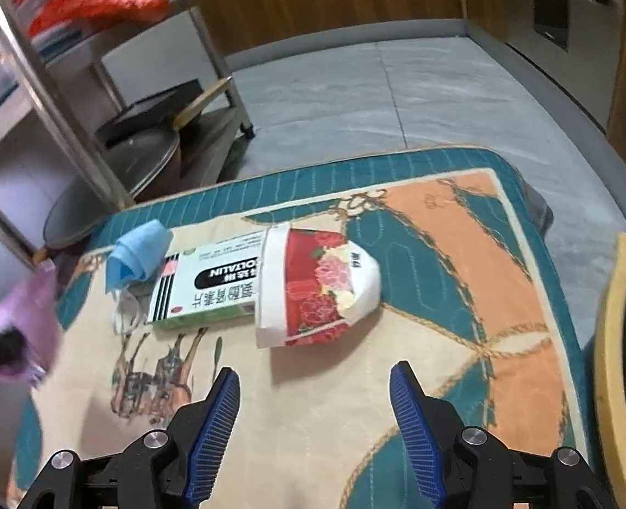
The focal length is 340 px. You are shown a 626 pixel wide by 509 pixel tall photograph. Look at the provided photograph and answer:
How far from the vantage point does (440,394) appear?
0.579ft

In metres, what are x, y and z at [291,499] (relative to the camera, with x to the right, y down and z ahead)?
(-0.013, 0.140, 0.156)

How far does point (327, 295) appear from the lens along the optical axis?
207 millimetres

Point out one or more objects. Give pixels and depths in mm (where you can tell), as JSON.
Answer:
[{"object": "patterned teal-and-orange table mat", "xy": [508, 278], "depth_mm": 208}, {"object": "yellow-rimmed teal bin", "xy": [612, 377]}, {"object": "white-and-green cardboard medicine box", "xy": [207, 289], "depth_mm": 254}, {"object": "crumpled blue face mask", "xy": [136, 256], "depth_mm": 253}, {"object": "crushed red floral paper cup", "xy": [316, 289], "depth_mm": 209}]

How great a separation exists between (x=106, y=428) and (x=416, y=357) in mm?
248

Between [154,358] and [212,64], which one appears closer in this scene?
[154,358]

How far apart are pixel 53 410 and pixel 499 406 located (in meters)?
0.381

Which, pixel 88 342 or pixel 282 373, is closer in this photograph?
pixel 282 373

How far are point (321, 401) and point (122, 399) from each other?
6.62 inches

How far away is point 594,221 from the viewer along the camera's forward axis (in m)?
0.474

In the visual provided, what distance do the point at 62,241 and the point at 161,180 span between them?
20.2 cm

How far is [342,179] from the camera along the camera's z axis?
0.317 metres

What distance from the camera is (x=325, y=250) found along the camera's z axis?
0.231 meters

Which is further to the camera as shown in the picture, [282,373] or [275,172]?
[275,172]

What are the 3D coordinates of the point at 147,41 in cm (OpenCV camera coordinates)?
(-59.5, -79.5, 94.2)

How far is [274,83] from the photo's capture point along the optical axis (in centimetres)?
120.1

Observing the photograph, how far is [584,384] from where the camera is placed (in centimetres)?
14.4

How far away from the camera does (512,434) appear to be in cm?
14.5
